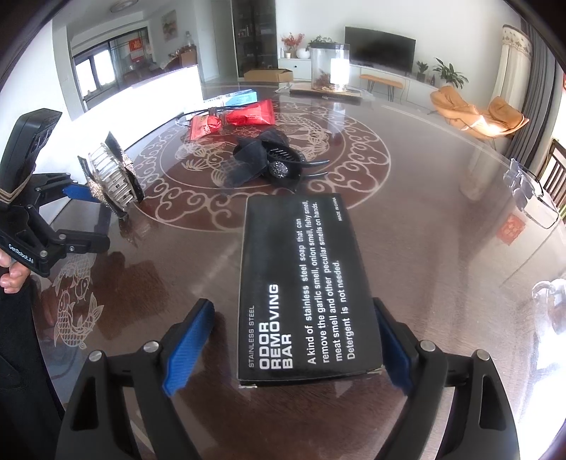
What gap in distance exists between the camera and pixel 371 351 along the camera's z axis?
0.07 meters

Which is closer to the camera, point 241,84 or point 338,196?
point 338,196

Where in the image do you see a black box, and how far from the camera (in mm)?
[304, 283], 93 mm

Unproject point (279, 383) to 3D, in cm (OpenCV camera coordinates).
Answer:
(-0.2, 5.3, 7.0)

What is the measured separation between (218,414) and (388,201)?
20.3 centimetres

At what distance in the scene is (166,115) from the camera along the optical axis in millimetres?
339

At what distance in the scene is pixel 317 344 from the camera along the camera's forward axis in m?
0.08

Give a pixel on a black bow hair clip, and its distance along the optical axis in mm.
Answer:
(268, 163), 184 mm

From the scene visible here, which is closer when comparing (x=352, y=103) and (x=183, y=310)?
(x=183, y=310)

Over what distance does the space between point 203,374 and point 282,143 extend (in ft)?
0.64

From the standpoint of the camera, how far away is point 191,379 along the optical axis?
0.10 meters

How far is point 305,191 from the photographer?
185mm

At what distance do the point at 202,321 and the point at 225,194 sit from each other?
0.12 m

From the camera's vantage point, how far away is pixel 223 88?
0.50 metres

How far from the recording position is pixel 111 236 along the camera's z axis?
163 millimetres

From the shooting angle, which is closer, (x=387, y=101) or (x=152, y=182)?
(x=152, y=182)

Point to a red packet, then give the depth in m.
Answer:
(233, 118), 0.264 m

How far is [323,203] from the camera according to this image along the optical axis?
4.84 inches

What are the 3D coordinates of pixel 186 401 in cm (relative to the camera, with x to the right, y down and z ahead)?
(-5.5, 8.7, 8.8)

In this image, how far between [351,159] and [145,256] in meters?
0.22
